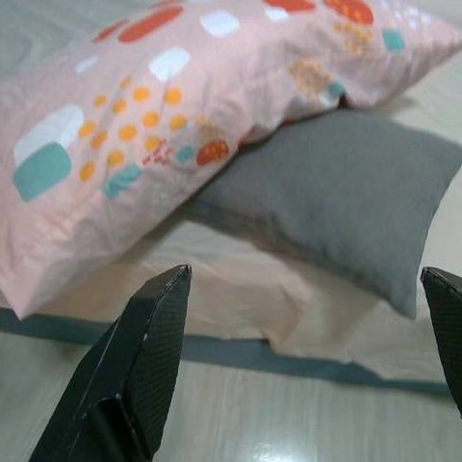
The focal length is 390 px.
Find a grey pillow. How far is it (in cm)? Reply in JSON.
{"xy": [344, 192], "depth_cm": 42.4}
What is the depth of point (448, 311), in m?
0.098
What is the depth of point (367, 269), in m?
0.410
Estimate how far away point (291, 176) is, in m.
0.428
